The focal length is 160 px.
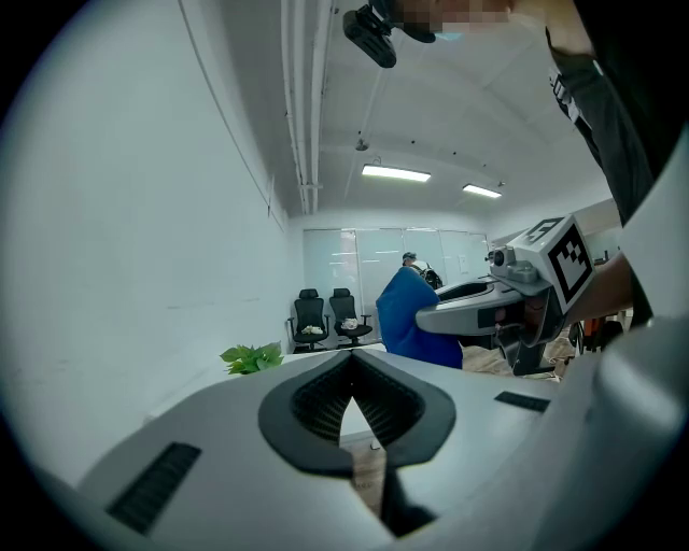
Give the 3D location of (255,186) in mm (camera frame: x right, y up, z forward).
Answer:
(-806, 781, 1233)

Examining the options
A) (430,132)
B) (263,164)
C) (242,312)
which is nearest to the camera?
(242,312)

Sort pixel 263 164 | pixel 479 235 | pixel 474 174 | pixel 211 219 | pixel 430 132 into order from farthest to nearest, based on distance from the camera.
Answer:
pixel 479 235 → pixel 474 174 → pixel 430 132 → pixel 263 164 → pixel 211 219

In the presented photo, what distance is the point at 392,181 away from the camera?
296.5 cm

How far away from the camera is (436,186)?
9.874 feet

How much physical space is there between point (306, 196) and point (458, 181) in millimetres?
3110

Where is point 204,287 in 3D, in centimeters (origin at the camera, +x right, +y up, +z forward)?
(-66.6, -6.2, 61.8)

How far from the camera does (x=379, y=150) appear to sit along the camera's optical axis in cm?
213.6

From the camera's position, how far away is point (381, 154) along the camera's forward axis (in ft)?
7.327

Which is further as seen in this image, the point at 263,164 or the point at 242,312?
the point at 263,164

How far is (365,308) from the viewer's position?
2.841 meters

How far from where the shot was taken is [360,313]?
9.181ft

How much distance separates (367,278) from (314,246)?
3.547 ft

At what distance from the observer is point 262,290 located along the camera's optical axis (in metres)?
1.398

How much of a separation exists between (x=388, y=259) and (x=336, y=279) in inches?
40.26

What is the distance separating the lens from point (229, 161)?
764mm

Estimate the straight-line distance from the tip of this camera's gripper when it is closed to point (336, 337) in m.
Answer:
2.738

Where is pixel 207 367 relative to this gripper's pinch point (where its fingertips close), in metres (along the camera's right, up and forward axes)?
(-0.642, -0.370, 0.437)

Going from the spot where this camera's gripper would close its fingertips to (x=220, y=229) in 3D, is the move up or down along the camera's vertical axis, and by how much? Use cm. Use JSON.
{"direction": "up", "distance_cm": 30.4}

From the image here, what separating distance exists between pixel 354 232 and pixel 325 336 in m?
1.839

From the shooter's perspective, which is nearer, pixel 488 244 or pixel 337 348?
pixel 337 348

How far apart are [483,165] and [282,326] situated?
4677 millimetres

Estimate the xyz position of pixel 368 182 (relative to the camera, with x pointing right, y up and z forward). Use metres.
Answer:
(0.434, 1.837, 2.972)

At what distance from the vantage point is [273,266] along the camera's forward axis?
1798mm

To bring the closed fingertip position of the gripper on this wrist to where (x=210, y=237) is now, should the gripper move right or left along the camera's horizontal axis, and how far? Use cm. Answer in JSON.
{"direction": "left", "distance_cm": 69.6}

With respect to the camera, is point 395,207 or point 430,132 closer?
point 430,132

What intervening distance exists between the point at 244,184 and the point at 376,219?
242.4cm
